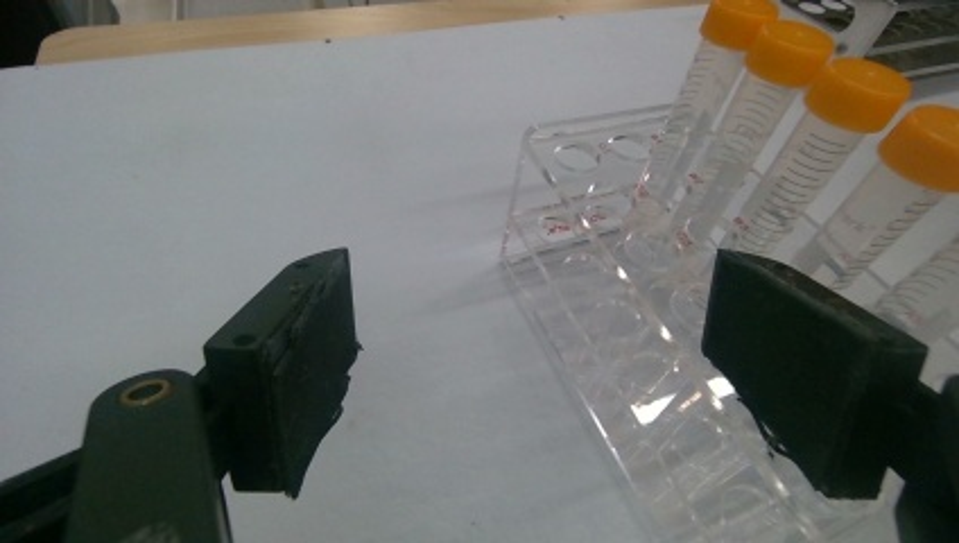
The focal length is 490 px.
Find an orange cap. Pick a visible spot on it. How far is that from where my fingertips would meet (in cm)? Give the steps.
Where the fingertips would meet: pixel (523, 299), depth ≈ 11.2 cm
Orange cap: pixel (921, 143), depth ≈ 11.1 cm
Ahead = object depth − fingertip depth = 11.1 − 11.2 = -0.1 cm
Right of the fingertips ≈ 9.1 cm
Down from the fingertips ≈ -3.6 cm
Straight-line distance = √(ahead² + right² + down²) = √((-0.1)² + 9.1² + (-3.6)²) = 9.8 cm
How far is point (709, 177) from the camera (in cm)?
17.1
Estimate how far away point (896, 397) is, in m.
0.067
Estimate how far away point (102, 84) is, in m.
0.299
